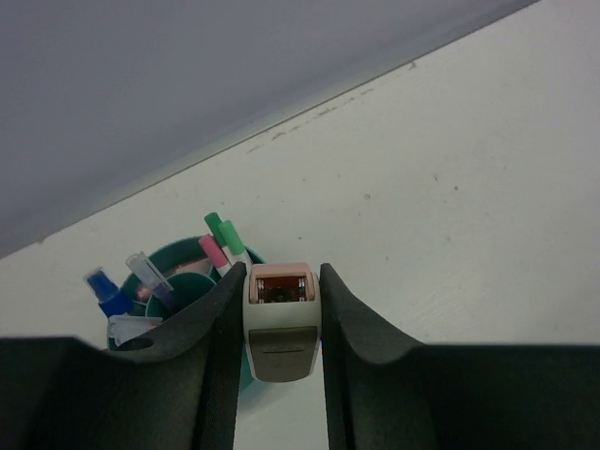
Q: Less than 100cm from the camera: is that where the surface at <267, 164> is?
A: Yes.
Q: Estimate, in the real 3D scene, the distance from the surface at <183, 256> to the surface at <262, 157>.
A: Approximately 19.9cm.
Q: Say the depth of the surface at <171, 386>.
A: Approximately 6.2cm.
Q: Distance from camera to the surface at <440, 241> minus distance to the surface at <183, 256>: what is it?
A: Approximately 7.6cm.
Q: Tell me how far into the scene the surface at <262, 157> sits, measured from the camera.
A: Approximately 50.4cm.
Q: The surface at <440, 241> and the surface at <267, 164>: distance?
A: Approximately 23.6cm.
